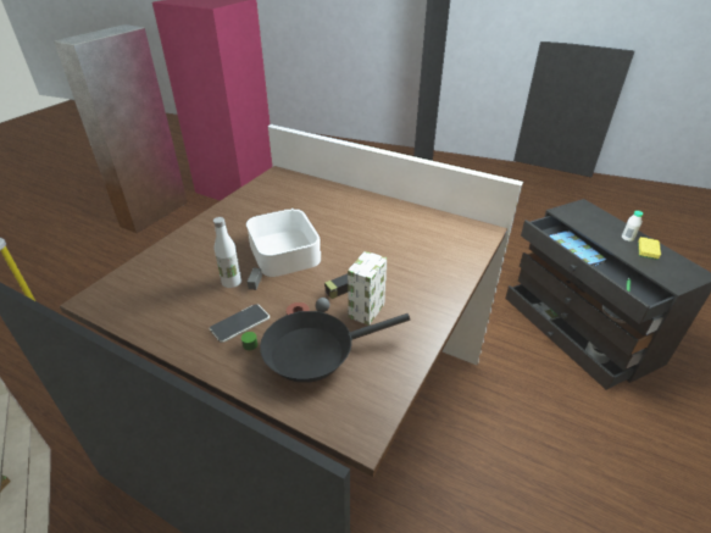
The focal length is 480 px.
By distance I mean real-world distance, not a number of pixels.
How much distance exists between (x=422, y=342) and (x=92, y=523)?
1.342m

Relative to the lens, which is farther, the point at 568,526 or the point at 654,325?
the point at 654,325

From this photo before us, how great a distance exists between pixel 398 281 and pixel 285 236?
0.459 m

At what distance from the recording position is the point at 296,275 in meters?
1.542

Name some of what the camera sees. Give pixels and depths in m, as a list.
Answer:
- bottle (226, 255): 1.415 m
- bin (283, 238): 1.700 m
- phone (239, 323): 1.353 m
- box (366, 287): 1.281 m

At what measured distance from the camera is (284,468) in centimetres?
89.4

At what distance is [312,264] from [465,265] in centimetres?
50.4

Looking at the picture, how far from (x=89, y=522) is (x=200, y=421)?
42.50 inches

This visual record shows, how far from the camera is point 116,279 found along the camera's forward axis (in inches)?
59.76

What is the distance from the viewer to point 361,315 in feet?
4.440

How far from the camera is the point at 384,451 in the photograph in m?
1.059

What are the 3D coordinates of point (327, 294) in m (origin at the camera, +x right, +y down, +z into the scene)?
(-0.087, 0.086, 1.464)

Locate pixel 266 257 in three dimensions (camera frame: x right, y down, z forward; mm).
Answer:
(-279, -27, 1489)

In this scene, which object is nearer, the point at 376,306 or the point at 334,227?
the point at 376,306

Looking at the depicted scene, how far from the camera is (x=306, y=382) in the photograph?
3.931 ft

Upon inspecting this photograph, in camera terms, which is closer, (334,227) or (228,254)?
(228,254)

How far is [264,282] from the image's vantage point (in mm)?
1512

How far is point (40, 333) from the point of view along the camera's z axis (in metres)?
1.190
